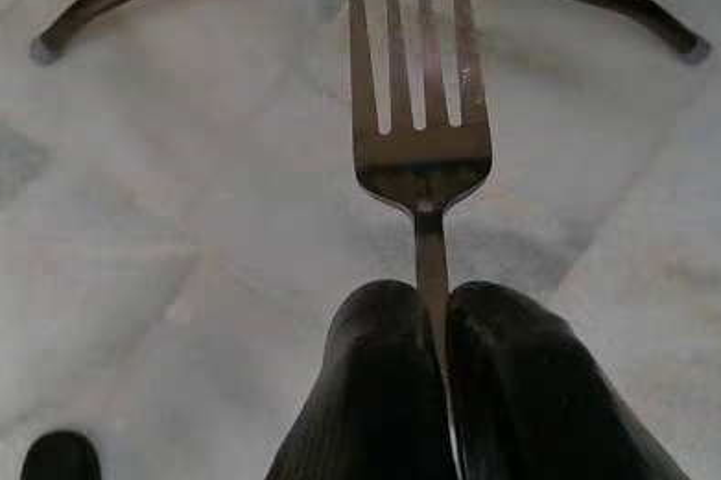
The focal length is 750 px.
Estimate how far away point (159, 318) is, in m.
0.662
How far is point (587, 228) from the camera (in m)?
0.665
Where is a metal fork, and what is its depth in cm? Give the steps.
Pixel: (419, 168)
Endpoints: (356, 167), (491, 160)
Size in pixels = √((491 - 356)² + (167 - 160)²) = 135 px
Real size ≈ 2.2 cm
Depth = focal length · real size / size in pixels = 750 · 2.2 / 135 = 12.2 cm
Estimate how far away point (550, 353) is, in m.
0.072
